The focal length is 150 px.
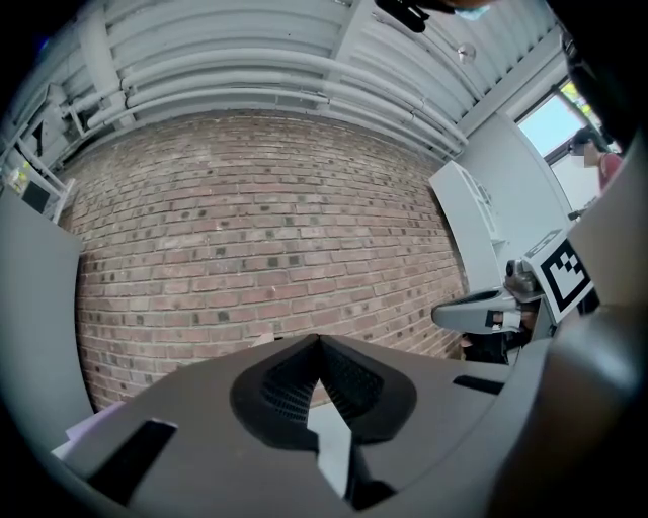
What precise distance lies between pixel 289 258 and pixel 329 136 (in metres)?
0.97

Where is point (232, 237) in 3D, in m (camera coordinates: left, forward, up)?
(0.352, 0.542, 0.086)

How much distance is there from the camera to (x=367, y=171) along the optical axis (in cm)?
91.3

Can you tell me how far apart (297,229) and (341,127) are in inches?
41.74

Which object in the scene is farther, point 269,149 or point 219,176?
point 269,149

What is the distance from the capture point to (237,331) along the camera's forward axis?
18.06 inches

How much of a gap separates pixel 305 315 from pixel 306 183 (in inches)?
24.33

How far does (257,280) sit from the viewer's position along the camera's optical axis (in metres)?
0.53

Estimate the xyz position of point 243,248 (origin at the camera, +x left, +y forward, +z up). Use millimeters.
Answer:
(303, 545, 41)

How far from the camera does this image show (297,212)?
0.66 m

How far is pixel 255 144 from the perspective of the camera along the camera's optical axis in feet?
2.33

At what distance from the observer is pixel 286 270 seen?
57.3cm

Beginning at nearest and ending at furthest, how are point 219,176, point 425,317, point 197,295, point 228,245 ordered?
point 197,295 < point 228,245 < point 219,176 < point 425,317

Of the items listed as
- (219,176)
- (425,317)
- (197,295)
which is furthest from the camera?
(425,317)

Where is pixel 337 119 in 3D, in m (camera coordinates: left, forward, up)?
(-0.130, 1.056, 1.221)

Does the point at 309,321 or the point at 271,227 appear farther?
the point at 271,227

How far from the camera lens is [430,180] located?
3.504 feet

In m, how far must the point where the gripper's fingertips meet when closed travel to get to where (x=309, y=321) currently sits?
0.47

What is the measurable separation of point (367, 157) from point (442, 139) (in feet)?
4.20

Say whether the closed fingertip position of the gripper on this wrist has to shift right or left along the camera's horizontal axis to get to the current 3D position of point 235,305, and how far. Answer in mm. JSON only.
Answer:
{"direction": "left", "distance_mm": 313}

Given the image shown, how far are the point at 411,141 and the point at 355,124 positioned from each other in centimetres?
78.3

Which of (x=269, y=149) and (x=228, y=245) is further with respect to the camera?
(x=269, y=149)

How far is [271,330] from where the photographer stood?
0.50 m

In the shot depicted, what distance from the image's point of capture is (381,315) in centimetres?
64.4

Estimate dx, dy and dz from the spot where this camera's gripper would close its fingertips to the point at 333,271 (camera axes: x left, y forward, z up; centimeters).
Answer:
(-3.7, 52.2, 0.1)

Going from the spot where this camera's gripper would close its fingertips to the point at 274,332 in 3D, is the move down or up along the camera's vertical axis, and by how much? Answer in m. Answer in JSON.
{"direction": "down", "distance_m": 0.207}

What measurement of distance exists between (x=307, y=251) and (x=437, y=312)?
516 mm
